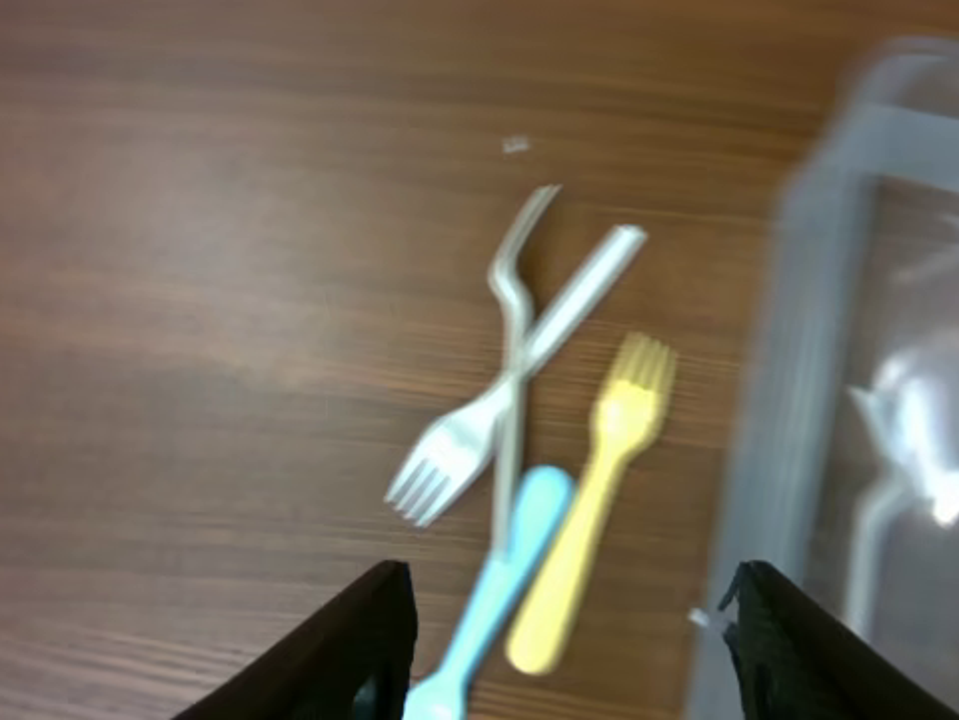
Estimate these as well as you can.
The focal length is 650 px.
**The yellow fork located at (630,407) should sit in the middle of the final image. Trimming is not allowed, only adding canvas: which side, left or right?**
right

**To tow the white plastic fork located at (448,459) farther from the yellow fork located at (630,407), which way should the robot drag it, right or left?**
left

